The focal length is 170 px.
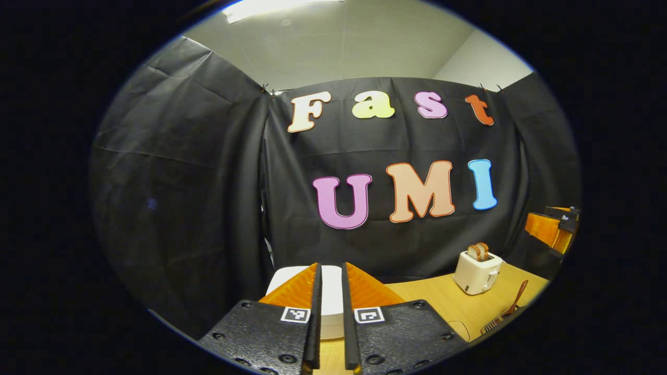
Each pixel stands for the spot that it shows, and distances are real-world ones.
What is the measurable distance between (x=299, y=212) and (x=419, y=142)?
0.71m

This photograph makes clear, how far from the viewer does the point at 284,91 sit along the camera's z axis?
3.259ft

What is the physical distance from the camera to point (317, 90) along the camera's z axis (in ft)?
2.93

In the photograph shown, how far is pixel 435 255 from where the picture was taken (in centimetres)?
65.2

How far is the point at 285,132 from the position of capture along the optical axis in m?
0.92

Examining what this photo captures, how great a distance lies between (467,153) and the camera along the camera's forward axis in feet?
1.99

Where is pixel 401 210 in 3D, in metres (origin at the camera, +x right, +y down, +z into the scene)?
(0.305, 0.102, 0.693)

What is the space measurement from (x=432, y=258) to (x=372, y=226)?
37.9cm

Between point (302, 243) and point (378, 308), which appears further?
point (302, 243)

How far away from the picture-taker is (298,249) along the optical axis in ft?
2.70

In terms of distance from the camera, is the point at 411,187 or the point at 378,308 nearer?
the point at 378,308

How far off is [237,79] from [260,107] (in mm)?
296

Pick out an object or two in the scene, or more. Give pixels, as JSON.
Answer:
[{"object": "rice cooker", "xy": [329, 297]}]

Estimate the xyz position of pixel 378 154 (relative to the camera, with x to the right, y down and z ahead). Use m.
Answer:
(0.212, -0.187, 0.738)

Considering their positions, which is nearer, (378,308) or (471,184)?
(378,308)

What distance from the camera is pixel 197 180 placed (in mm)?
430

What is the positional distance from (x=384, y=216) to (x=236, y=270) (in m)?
0.73

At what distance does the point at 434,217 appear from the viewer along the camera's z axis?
657mm
